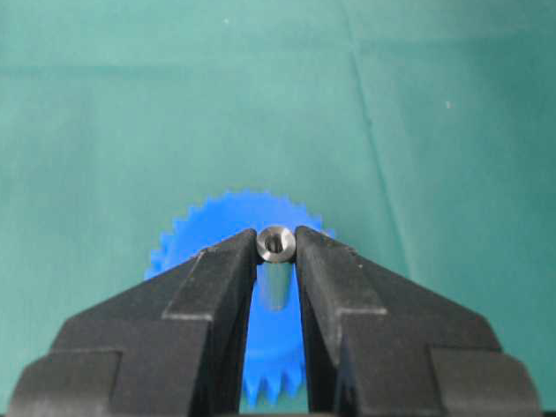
<question>Which one's nearer, the point at (45, 100) or the point at (233, 224)?</question>
<answer>the point at (233, 224)</answer>
<question>closest to cam between the point at (495, 58) and the point at (260, 318)?</question>
<answer>the point at (260, 318)</answer>
<question>How far does the camera sit from the point at (136, 383)?</question>
<answer>71 millimeters</answer>
<question>Need depth of the point at (382, 12) from the camera.</question>
<answer>345 millimeters</answer>
<question>In three-dimensional space, how far apart are the point at (233, 224) and the point at (495, 58)?</question>
<answer>195 millimeters</answer>
<question>Checking: how far is the point at (262, 17) from my camera right now?</question>
<answer>339 millimeters</answer>
